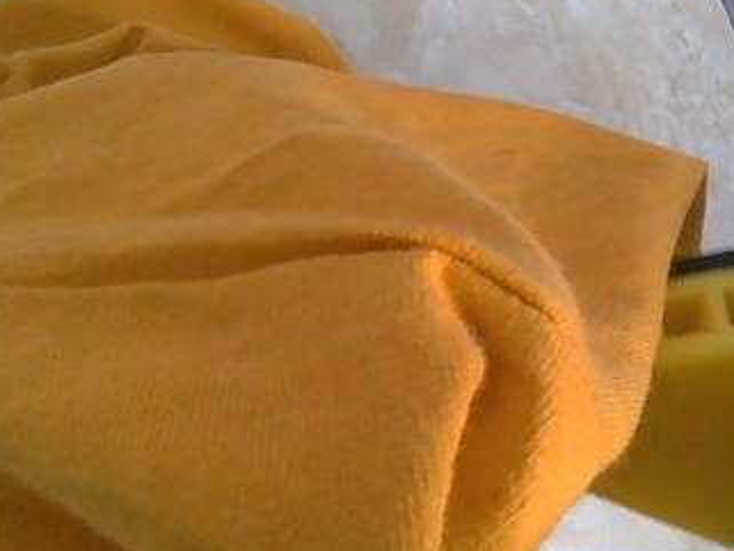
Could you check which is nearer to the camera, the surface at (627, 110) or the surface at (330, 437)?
surface at (330, 437)

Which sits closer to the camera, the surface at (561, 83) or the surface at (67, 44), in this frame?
surface at (67, 44)

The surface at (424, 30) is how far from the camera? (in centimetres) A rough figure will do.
43

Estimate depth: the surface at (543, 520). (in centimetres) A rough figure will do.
8

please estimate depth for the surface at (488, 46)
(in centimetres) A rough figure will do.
45

